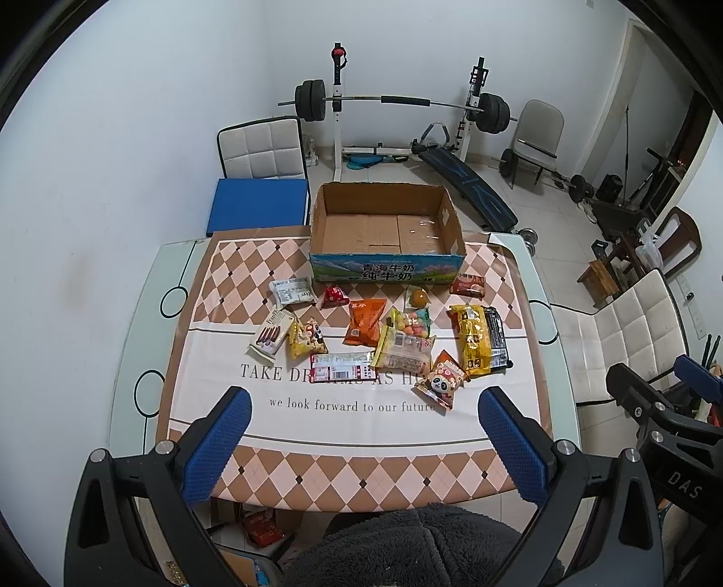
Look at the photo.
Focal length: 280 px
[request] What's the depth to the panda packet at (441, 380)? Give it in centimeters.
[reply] 46.5
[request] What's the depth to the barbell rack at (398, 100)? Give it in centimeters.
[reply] 143.1
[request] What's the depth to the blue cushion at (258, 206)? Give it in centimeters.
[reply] 105.2
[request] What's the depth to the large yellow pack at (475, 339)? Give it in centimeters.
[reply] 50.7
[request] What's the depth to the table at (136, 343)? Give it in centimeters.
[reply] 53.8
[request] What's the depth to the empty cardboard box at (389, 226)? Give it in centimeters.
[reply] 69.5
